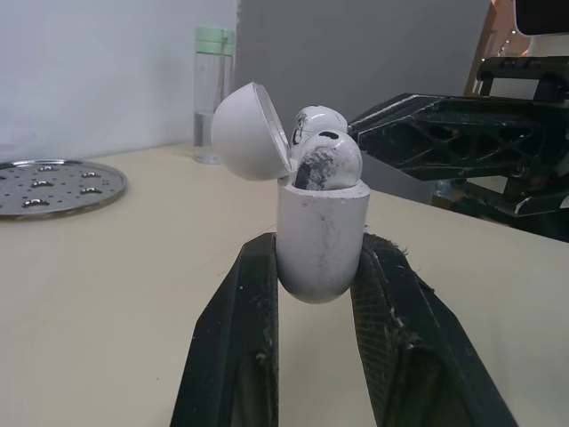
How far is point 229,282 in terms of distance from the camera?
0.235 feet

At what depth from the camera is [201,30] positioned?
642mm

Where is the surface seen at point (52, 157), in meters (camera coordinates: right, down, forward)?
(-0.402, -0.103, 0.605)

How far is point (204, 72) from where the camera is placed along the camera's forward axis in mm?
666

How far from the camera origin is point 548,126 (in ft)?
0.411

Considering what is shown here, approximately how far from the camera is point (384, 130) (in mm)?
107

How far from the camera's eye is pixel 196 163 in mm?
672

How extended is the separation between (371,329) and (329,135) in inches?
1.66

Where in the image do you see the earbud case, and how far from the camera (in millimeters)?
[321, 240], 74 millimeters

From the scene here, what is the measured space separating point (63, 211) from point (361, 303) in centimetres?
42.9

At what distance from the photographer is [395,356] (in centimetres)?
6.1

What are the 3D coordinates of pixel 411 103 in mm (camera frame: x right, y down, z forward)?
(41, -36, 111)

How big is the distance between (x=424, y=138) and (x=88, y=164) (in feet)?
1.883

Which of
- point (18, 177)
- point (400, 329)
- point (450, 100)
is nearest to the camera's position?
point (400, 329)

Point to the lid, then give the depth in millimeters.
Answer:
(251, 132), 75 millimeters

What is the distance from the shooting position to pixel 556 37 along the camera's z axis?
0.128 metres

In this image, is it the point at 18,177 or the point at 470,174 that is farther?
the point at 18,177

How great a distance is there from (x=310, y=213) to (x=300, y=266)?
0.52 inches

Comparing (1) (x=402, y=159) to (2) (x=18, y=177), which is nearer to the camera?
(1) (x=402, y=159)
